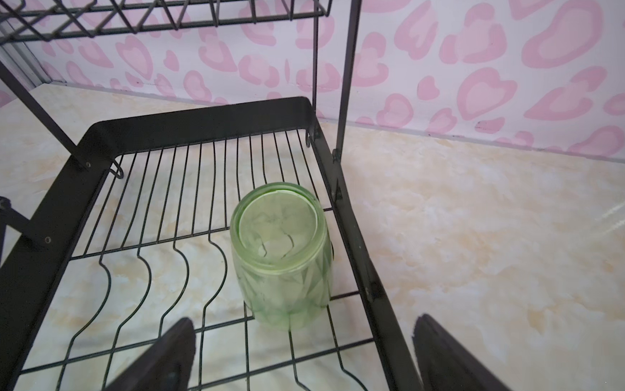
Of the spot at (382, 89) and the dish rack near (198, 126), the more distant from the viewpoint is the spot at (382, 89).
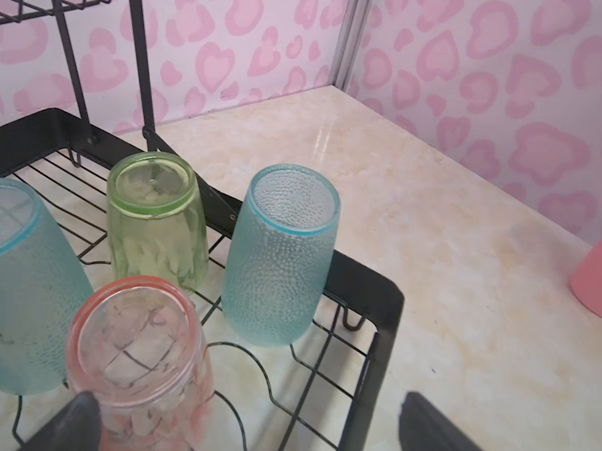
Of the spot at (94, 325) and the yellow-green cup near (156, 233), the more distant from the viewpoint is the yellow-green cup near (156, 233).
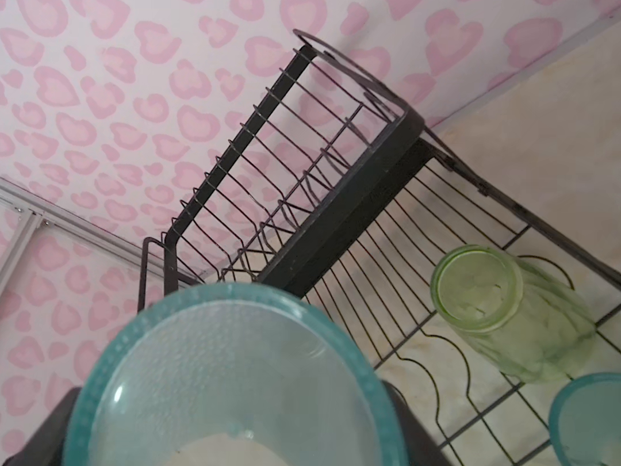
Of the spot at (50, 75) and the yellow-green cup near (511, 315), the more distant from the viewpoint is the spot at (50, 75).
